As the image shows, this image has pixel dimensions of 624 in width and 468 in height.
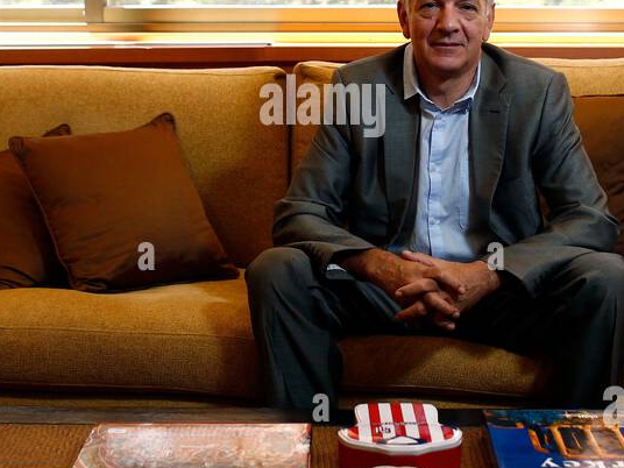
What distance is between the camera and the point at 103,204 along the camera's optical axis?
2827 mm

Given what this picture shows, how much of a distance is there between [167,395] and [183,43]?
1.26 m

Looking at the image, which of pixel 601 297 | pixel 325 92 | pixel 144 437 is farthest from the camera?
pixel 325 92

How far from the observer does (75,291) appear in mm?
2733

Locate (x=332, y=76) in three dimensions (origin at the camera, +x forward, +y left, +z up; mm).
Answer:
(3040, -46, 354)

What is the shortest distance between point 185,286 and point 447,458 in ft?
3.86

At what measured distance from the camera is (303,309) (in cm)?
246

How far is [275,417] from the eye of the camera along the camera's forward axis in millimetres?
1995

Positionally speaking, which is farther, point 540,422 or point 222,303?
point 222,303

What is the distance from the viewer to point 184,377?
254cm

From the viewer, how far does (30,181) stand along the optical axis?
2860mm

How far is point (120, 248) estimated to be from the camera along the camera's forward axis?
2.79 meters

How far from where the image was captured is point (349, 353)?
2.52m

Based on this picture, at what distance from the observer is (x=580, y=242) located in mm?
2583

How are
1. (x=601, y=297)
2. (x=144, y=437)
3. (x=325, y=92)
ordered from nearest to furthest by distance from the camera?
(x=144, y=437), (x=601, y=297), (x=325, y=92)

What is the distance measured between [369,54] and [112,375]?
3.89ft

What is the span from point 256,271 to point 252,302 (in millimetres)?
56

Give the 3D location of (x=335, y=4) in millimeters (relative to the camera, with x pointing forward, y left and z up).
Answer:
(3814, -67, 648)

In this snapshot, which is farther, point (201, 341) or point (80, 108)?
point (80, 108)

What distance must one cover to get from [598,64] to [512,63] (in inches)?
17.3

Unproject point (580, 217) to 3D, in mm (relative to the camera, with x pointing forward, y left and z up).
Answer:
(2631, -519, 33)

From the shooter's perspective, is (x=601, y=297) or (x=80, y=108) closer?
(x=601, y=297)

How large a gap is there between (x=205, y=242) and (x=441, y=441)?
1.23 meters
